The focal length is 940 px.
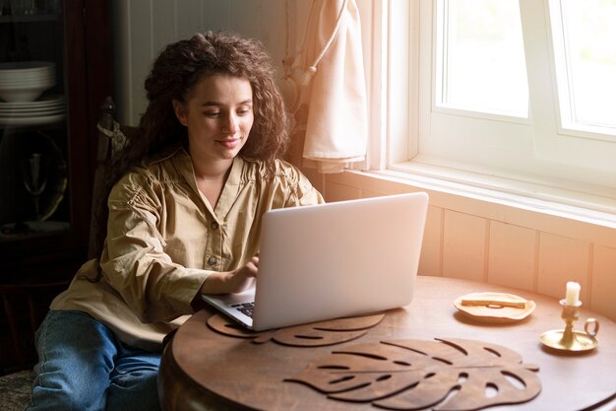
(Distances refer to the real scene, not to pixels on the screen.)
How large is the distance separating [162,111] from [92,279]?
16.3 inches

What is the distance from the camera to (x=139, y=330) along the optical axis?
80.4 inches

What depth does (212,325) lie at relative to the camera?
5.57 ft

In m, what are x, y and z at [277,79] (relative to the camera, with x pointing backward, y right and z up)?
(-2.57, -0.08, 0.34)

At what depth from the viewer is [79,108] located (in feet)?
9.15

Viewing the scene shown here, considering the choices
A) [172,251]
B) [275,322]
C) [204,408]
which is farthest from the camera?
[172,251]

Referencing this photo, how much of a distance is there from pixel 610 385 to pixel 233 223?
98 cm

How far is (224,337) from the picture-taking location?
64.8 inches

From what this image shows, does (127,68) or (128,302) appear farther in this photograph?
(127,68)

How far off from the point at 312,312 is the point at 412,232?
0.24 m

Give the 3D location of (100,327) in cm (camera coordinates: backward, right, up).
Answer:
(-202, -44, -26)

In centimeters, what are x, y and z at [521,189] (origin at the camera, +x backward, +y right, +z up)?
(-214, 48, 4)

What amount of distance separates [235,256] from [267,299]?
0.52 meters

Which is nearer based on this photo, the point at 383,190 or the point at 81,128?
the point at 383,190

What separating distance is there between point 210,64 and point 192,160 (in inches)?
8.8

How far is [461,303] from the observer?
1.81 m

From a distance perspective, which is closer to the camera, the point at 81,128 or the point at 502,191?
the point at 502,191

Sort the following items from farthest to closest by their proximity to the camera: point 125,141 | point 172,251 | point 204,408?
point 125,141 > point 172,251 > point 204,408

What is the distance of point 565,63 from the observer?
2.10 m

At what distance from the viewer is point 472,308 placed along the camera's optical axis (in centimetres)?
178

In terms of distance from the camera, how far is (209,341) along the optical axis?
1629 mm

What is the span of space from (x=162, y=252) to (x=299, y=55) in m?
0.68

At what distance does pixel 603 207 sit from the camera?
1.99m
